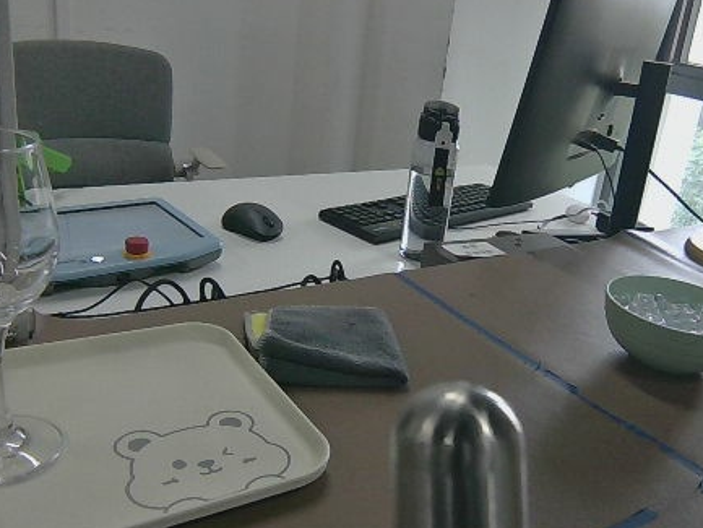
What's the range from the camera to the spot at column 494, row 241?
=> Approximately 42.7 inches.
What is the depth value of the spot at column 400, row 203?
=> Depth: 54.7 inches.
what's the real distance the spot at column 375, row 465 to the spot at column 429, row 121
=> ~27.4 inches
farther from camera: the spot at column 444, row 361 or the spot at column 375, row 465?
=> Farther: the spot at column 444, row 361
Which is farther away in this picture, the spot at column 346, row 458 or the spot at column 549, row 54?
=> The spot at column 549, row 54, I'd say.
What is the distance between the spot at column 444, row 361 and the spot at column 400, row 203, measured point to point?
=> Straight line: 30.2 inches.
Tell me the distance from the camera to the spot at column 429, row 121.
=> 43.3 inches.
